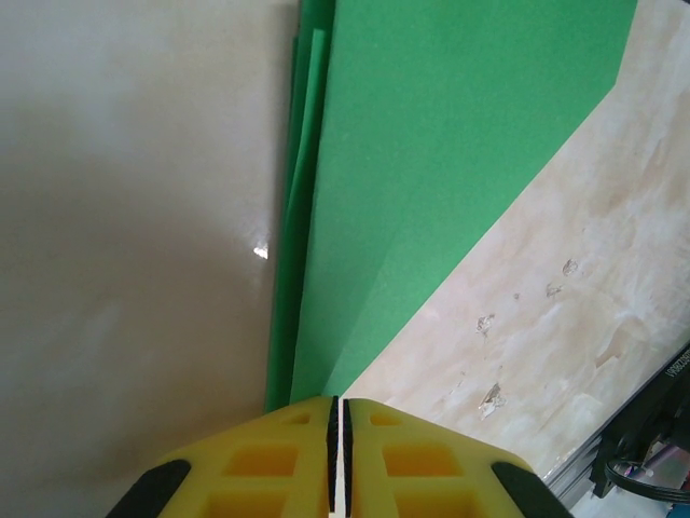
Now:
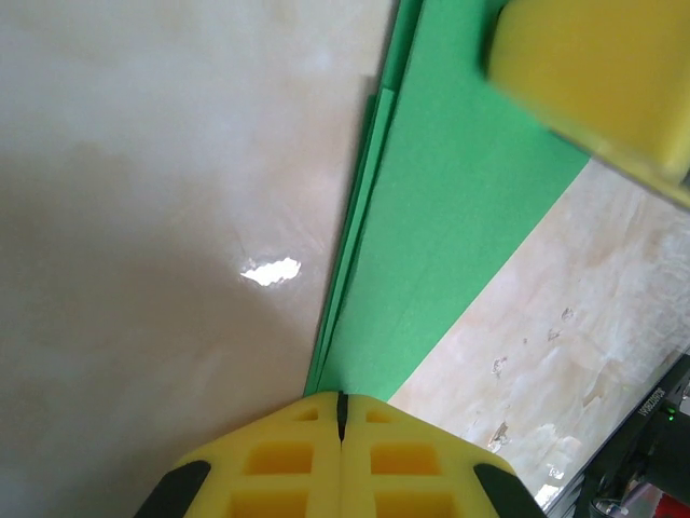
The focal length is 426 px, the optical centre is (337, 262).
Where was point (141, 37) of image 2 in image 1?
out of view
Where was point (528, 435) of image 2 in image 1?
[529, 396]
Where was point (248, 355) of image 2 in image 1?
[153, 312]
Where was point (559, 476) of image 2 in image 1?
[570, 438]
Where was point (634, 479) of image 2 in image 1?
[658, 441]
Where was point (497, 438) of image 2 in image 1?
[489, 400]
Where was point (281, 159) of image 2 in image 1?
[157, 83]
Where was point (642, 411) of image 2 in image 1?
[669, 372]
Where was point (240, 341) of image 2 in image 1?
[140, 296]
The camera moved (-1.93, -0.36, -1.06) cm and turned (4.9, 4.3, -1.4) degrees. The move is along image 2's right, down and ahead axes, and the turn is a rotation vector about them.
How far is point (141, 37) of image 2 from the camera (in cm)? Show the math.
In image 1: out of view, so can't triangulate
Depth ≈ 5.1 cm
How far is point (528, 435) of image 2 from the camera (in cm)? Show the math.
In image 1: (529, 396)
Lens distortion: small
Without the rotation = (529, 396) rotated by (-4.9, -4.3, 1.4) degrees = (493, 437)
Shift in x = 493 - 528 = -35 px
Pixels from centre = 493 - 337 = 156 px
Depth = (focal length · move right - pixels from centre · move ahead) / shift = (426 · (-1.93) - 156 · (-1.06)) / (-35) = (-822.18 - (-165.36)) / (-35) = -656.82 / (-35) = 18.8 cm
